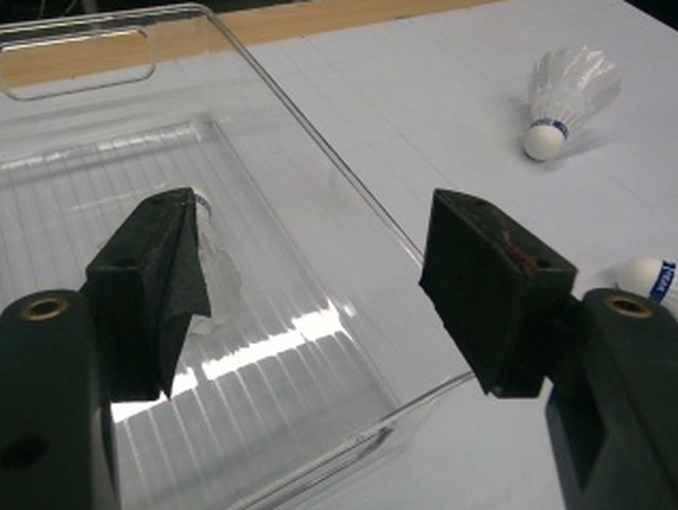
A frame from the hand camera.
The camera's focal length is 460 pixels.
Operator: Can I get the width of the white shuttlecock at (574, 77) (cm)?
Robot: Approximately 7.1 cm
